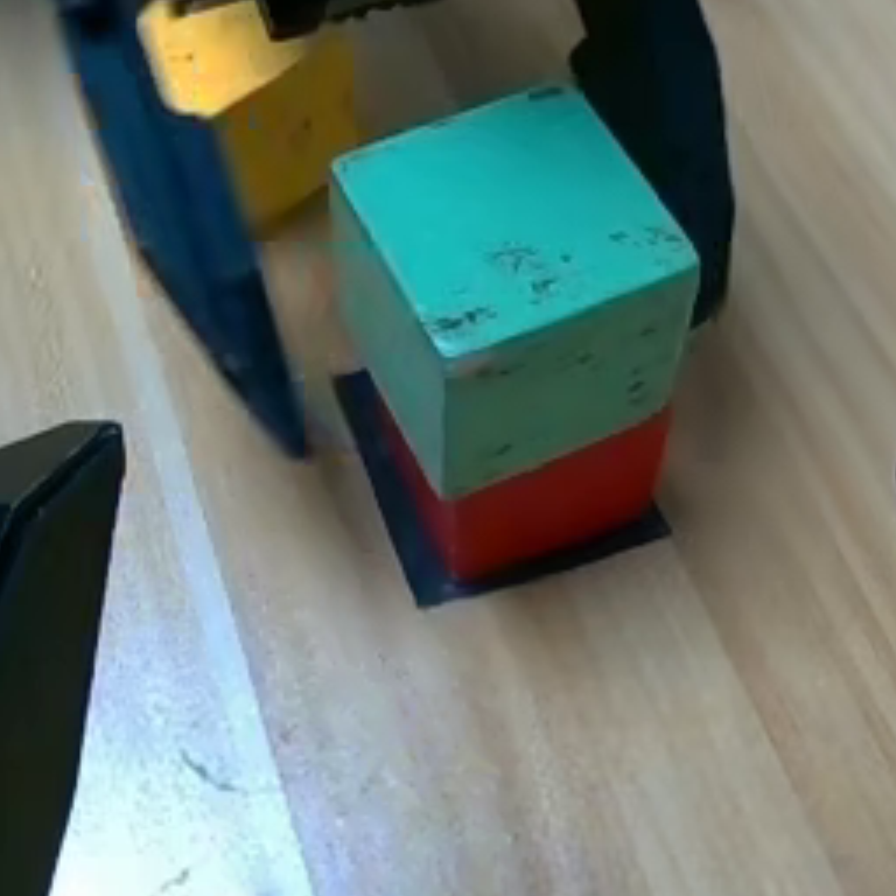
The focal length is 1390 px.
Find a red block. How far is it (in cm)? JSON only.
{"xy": [554, 509], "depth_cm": 24.1}
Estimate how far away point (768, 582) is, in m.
0.25
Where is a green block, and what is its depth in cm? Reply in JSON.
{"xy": [526, 274], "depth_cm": 20.1}
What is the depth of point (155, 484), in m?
0.27
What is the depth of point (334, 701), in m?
0.24
